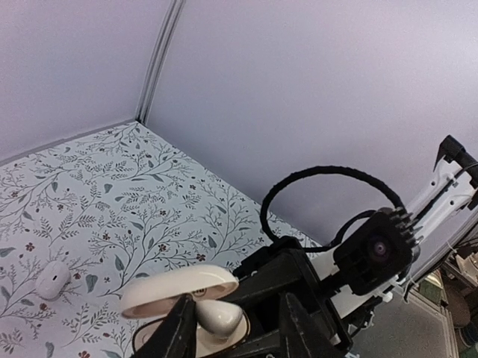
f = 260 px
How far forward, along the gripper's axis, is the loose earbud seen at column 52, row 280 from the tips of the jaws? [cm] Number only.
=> 12.4
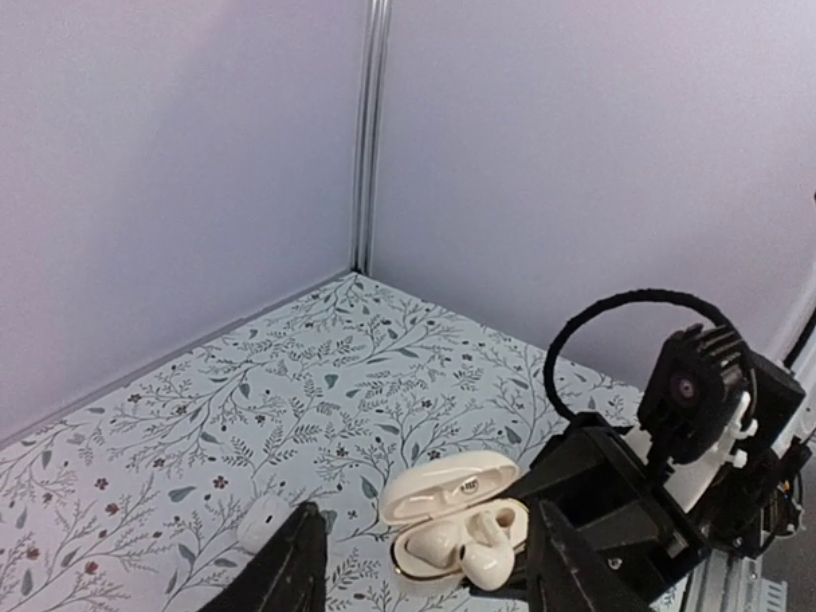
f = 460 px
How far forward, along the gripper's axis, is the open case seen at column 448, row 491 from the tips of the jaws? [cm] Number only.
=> 4.4
